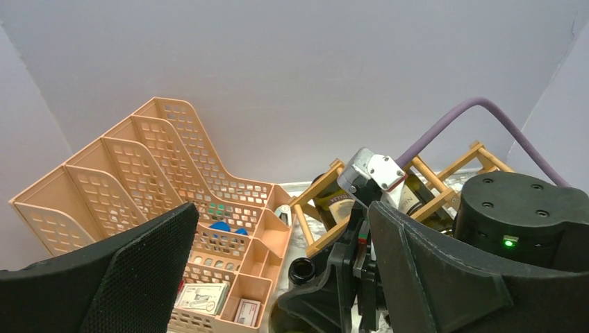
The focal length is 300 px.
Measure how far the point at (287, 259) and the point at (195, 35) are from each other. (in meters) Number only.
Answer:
0.489
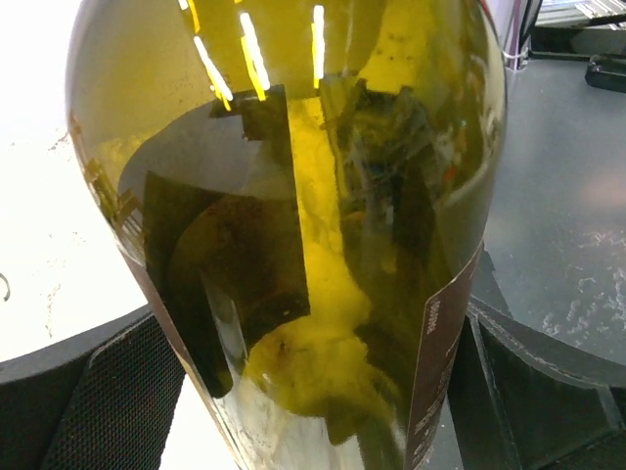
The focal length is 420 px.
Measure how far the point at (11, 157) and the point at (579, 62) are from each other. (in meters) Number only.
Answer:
0.860
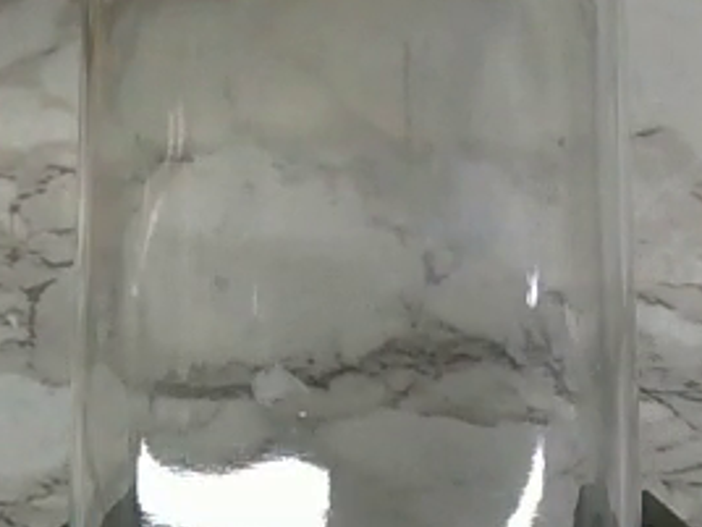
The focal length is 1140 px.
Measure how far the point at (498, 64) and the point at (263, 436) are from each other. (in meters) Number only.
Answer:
0.054
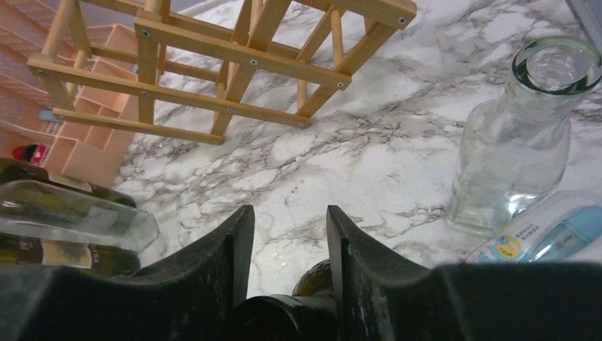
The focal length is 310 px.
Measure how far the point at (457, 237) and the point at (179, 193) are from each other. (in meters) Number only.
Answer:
0.415
